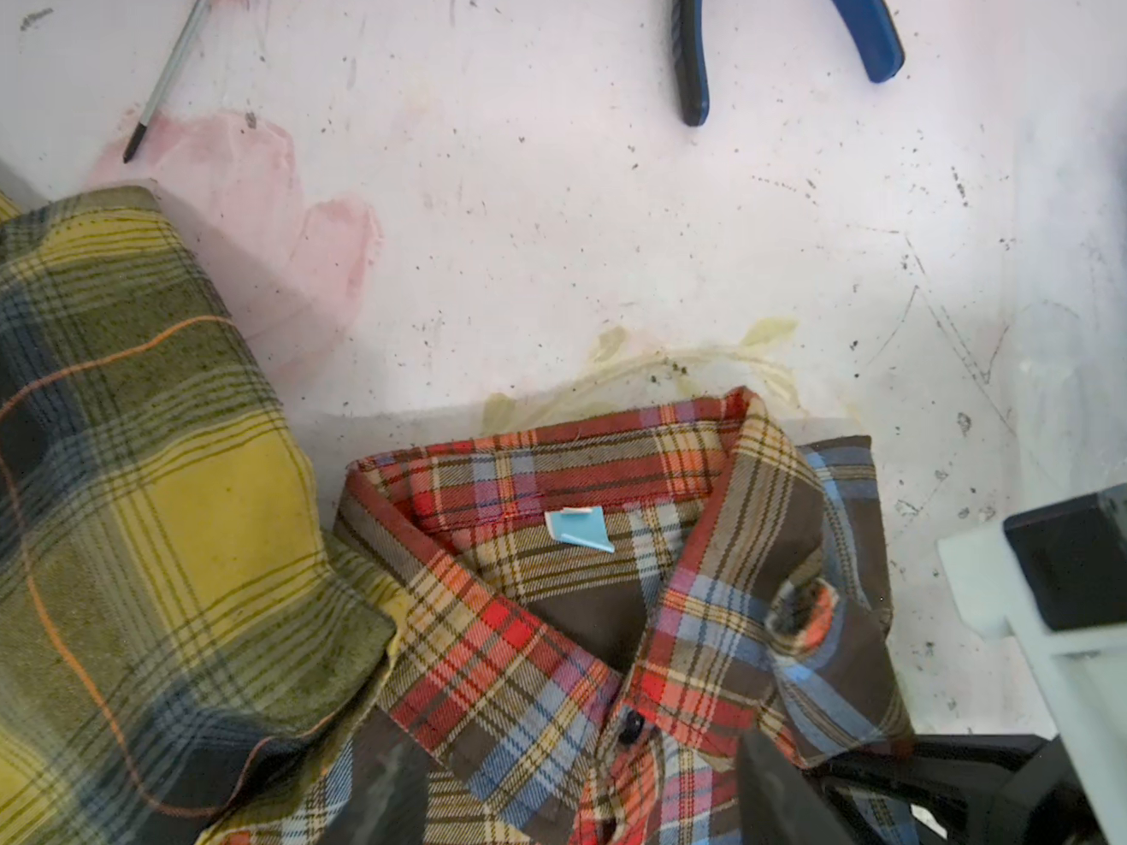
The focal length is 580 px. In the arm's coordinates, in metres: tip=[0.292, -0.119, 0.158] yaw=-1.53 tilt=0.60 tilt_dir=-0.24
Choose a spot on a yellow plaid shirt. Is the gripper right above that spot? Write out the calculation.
Yellow plaid shirt: pixel (38, 478)
Spot straight below the gripper: (530, 640)
Gap right in the picture ≈ -0.147 m
Gap up in the picture ≈ 0.050 m
Picture right, in the arm's axes = (cos(yaw), sin(yaw)) = (cos(-1.53), sin(-1.53)) = (0.041, -0.999)
Picture up, in the arm's axes = (-sin(yaw), cos(yaw)) = (0.999, 0.041)
Move = gap right × picture right + gap up × picture up = -0.147 × (0.041, -0.999) + 0.050 × (0.999, 0.041) = (0.044, 0.149) m
Target = tip + move = (0.292, -0.119) + (0.044, 0.149) = (0.336, 0.030) m
Length of the move = √(0.044² + 0.149²) = 0.155 m
Lined up (within 0.02 m)? 0.155 ≥ 0.02, so no
